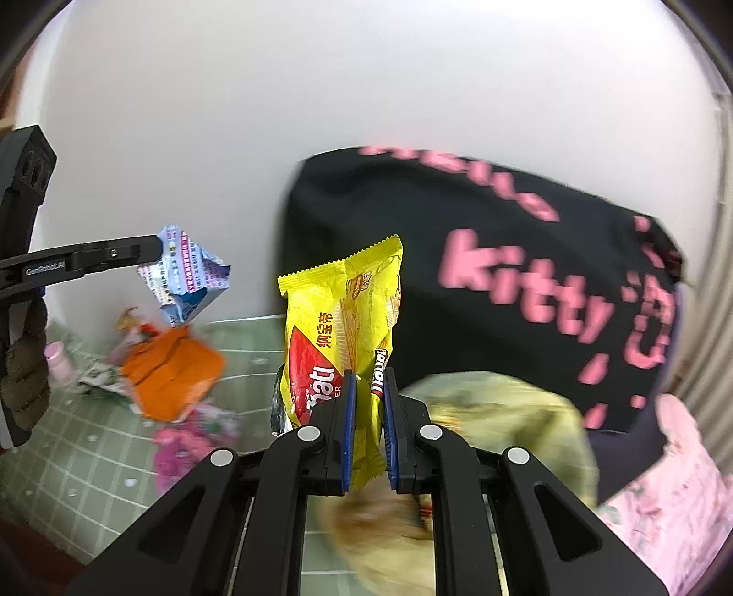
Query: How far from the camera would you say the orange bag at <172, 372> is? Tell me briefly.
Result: Depth: 31.1 centimetres.
